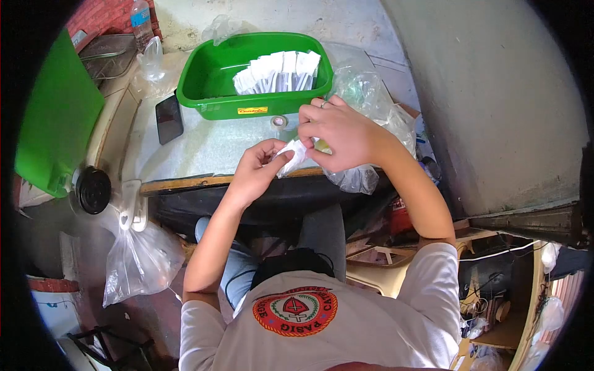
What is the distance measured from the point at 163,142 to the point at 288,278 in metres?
0.485

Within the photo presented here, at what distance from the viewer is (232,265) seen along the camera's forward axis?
54.3 cm

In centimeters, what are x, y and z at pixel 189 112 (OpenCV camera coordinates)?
(-33.7, -22.5, 44.4)

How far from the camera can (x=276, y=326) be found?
0.228 metres

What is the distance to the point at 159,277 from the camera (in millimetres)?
427

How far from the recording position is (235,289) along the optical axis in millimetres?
511

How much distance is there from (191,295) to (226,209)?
0.206 meters

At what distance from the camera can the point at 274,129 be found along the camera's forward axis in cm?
46.5

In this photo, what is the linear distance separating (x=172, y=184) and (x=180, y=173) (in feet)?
0.118

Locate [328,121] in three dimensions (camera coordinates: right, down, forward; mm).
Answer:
(30, -91, 238)

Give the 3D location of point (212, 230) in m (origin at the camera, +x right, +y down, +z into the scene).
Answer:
(-0.149, 0.065, 0.274)

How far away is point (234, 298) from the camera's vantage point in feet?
1.661

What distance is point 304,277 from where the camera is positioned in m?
0.409

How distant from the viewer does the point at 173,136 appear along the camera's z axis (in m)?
0.415

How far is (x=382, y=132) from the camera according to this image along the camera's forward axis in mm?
231

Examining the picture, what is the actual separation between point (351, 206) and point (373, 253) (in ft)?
1.690
